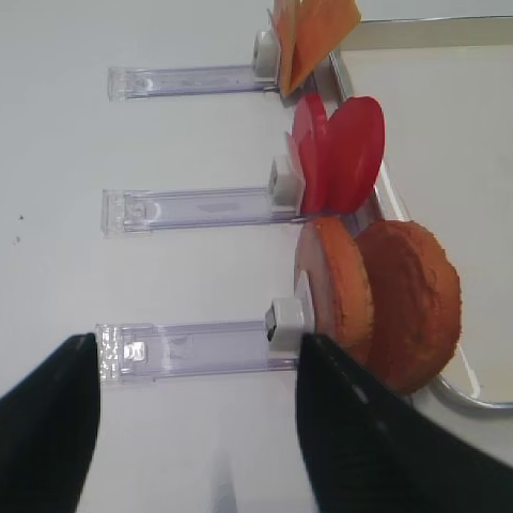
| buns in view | yes |
